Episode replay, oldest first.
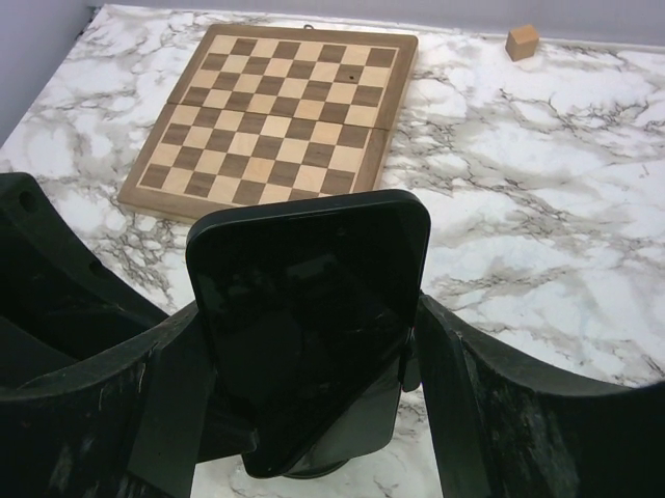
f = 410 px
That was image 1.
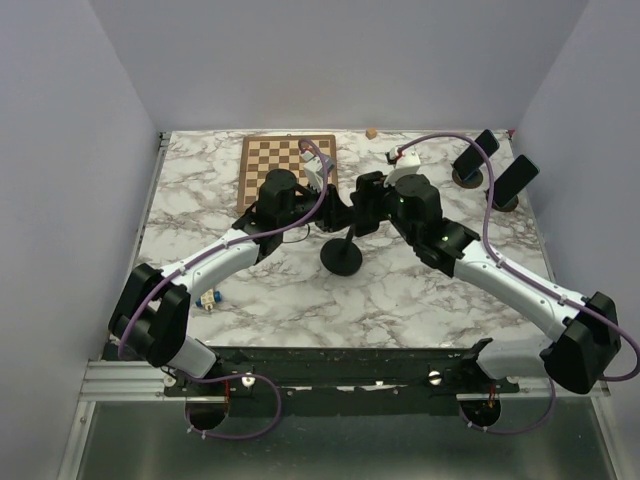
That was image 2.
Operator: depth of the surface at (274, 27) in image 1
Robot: 53.6 centimeters
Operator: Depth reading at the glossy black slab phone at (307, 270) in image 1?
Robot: 12.2 centimeters
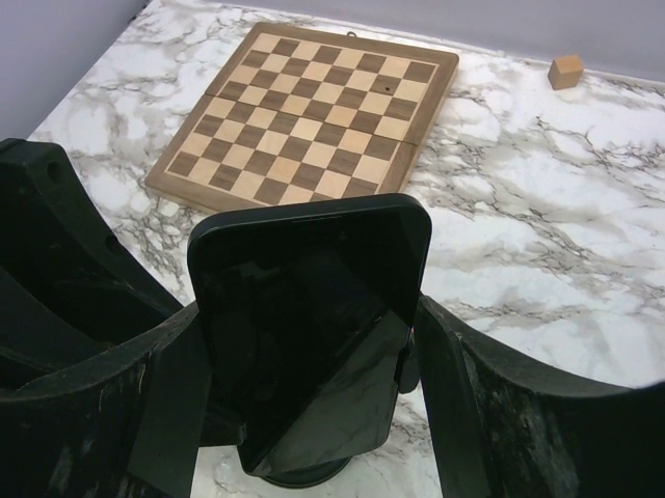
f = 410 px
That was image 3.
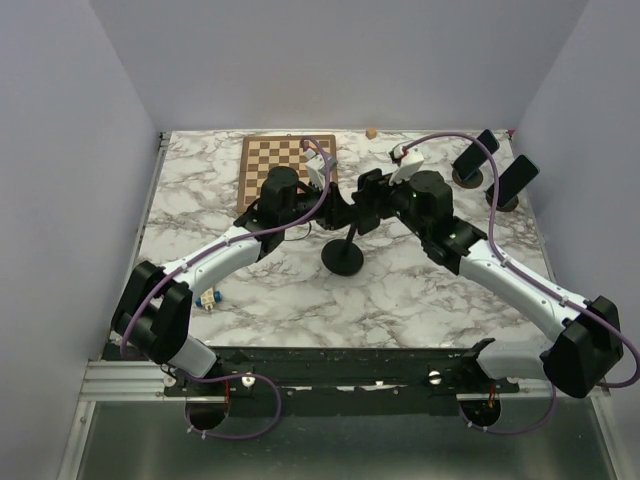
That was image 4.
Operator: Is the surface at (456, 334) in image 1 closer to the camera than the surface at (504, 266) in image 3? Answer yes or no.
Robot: yes
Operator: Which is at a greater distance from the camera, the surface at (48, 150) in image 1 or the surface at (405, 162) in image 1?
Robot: the surface at (48, 150) in image 1
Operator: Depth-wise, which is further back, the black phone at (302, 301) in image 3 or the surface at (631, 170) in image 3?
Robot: the surface at (631, 170) in image 3
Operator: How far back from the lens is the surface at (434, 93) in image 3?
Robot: 46.0 centimeters
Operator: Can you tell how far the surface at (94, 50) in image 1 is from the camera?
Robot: 62.5 centimeters
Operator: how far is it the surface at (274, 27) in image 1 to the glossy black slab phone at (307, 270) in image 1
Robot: 51.7 centimeters
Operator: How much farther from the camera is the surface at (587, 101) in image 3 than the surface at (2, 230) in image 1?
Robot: 32.2 centimeters
